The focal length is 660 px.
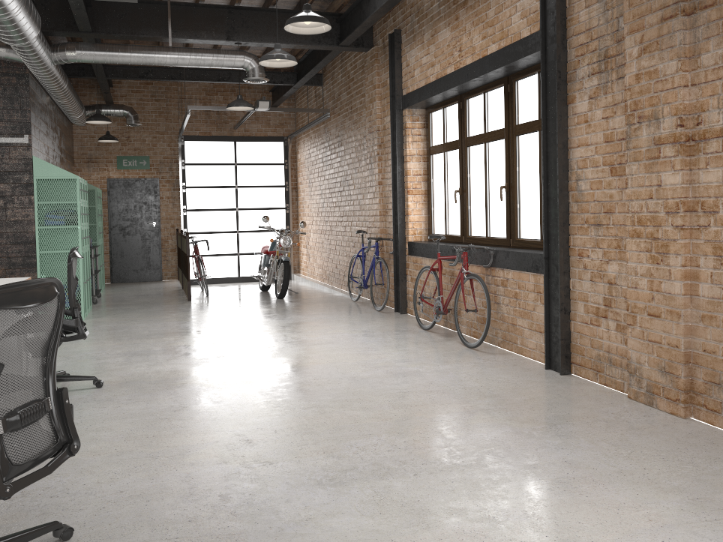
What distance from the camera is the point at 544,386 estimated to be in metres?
4.87

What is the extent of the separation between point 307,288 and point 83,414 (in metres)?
7.86

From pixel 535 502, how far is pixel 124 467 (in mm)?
2049

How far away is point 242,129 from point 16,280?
867cm

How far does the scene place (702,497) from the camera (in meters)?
2.99

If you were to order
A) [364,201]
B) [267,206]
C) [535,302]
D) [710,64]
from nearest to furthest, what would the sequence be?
[710,64] < [535,302] < [364,201] < [267,206]

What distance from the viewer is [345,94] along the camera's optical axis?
34.5 ft

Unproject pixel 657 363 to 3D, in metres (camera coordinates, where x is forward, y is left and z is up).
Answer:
(4.24, -1.86, -0.58)

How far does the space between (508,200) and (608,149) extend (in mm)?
1833

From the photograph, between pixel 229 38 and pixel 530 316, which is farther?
pixel 229 38

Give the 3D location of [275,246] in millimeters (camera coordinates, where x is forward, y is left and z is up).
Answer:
(10893, 1412, 409)

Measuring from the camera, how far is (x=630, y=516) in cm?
282

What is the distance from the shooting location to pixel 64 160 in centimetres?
1138

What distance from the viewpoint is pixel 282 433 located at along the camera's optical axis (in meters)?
3.95

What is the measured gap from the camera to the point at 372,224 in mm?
9374

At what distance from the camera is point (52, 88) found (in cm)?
880

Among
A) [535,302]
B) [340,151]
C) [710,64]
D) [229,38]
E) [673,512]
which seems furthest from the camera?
[340,151]

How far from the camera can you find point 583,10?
188 inches

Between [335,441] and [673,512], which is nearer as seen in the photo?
[673,512]

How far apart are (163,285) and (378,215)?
5.46 m

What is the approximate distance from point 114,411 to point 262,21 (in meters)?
5.96

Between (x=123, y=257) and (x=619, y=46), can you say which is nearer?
(x=619, y=46)

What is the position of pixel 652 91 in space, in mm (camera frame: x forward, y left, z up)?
(4116, -1819, 1119)
